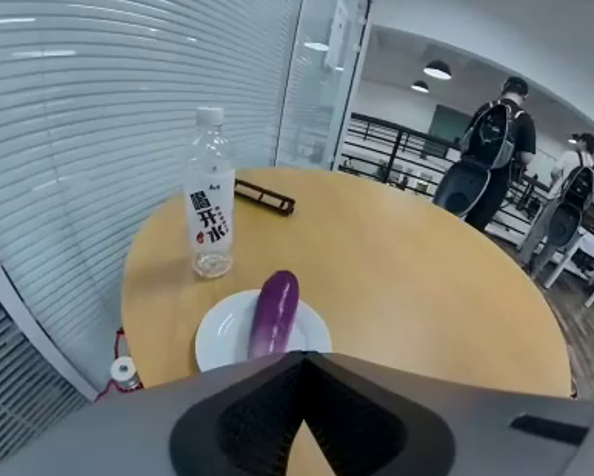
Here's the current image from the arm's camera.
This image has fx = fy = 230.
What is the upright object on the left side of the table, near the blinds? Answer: It is a clear plastic bottle with a white cap and a white label.
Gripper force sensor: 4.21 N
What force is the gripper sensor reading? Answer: The gripper force sensor reads 4.21 N.
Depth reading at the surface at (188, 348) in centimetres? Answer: It's about 23.5 cm away.
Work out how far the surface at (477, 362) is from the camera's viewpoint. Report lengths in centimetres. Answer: Around 26.4 cm.
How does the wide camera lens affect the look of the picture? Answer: It bends straight lines, so the blinds on the left look curved.
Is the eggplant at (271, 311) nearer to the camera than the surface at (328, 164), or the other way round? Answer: Pretty sure it's the eggplant at (271, 311).
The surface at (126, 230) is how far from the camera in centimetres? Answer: Somewhere near 48.2 cm.
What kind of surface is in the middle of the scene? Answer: It is a rounded table with a light wood-coloured top.
